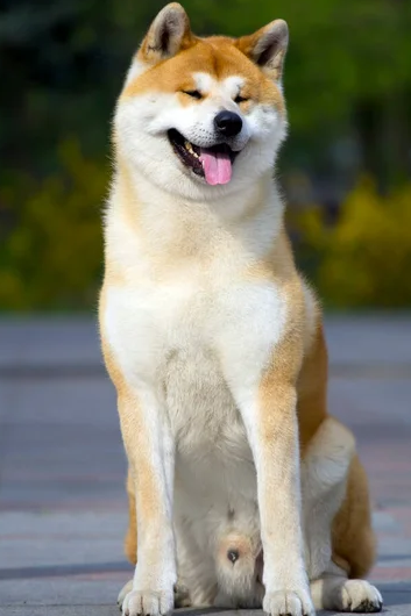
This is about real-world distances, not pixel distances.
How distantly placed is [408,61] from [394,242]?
46.2 feet

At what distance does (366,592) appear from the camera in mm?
10115

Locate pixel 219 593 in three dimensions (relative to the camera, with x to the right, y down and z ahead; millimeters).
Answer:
(51, 1039, 10437)

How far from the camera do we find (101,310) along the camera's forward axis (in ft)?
33.5

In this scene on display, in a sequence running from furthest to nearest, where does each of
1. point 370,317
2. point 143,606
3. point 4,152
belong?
point 4,152 > point 370,317 > point 143,606

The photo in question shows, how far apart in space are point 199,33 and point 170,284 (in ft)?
164

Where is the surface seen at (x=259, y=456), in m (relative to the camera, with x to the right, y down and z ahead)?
(0.18, 0.51, 9.85)

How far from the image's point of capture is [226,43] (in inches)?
412

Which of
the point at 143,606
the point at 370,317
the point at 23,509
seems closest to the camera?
the point at 143,606

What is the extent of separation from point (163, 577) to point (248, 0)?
168ft

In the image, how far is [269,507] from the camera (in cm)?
985

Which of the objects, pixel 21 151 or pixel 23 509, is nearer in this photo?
pixel 23 509

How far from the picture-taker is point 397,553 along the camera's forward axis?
13.0 meters

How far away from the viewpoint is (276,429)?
32.3ft

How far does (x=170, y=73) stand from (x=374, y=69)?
169ft

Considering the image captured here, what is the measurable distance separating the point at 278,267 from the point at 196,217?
1.19 feet

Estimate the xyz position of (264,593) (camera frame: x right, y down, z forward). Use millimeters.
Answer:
(211, 1014, 10185)

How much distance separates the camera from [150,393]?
390 inches

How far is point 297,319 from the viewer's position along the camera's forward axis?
1006 centimetres

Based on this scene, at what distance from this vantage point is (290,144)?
7292 centimetres

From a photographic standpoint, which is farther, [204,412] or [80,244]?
[80,244]

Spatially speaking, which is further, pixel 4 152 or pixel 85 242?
pixel 4 152

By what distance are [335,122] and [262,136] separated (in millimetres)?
62444
